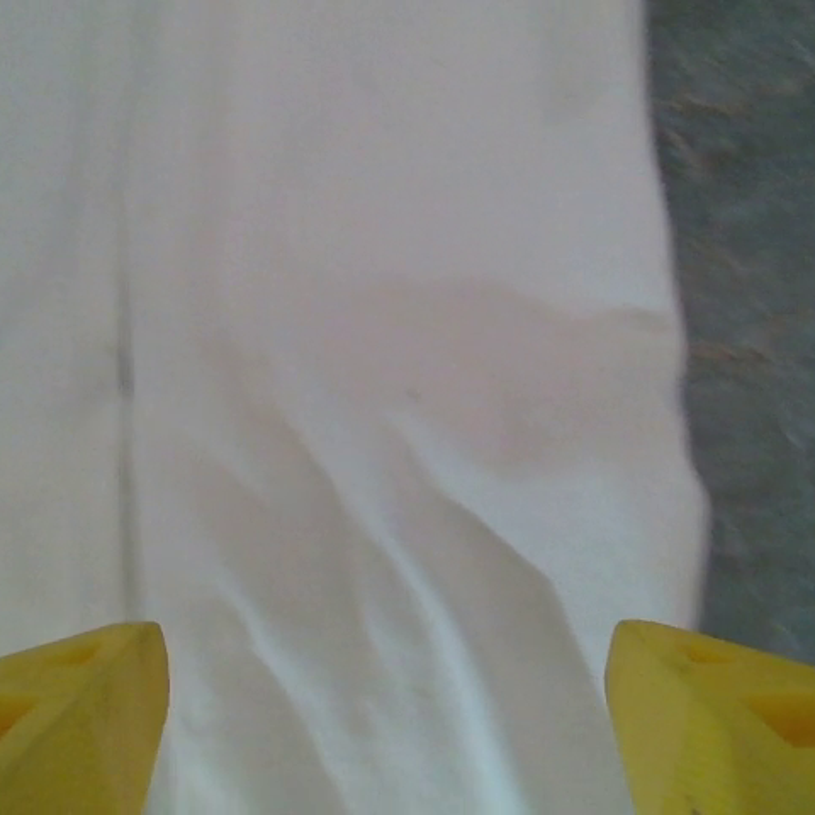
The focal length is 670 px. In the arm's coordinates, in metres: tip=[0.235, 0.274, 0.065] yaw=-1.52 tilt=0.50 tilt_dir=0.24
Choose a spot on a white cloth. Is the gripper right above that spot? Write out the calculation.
White cloth: at (260, 326)
Spot straight below the gripper: (411, 572)
Error right in the picture ≈ -0.033 m
Error up in the picture ≈ 0.054 m
Picture right, in the arm's axes = (cos(yaw), sin(yaw)) = (cos(-1.52), sin(-1.52)) = (0.051, -0.999)
Picture up, in the arm's axes = (-sin(yaw), cos(yaw)) = (0.999, 0.051)
Move = error right · picture right + error up · picture up = -0.033 · (0.051, -0.999) + 0.054 · (0.999, 0.051) = (0.052, 0.036) m
Goal = tip + move = (0.235, 0.274) + (0.052, 0.036) = (0.287, 0.310) m
Length of the move = √(0.052² + 0.036²) = 0.063 m
Lined up (within 0.02 m)? 0.063 ≥ 0.02, so no
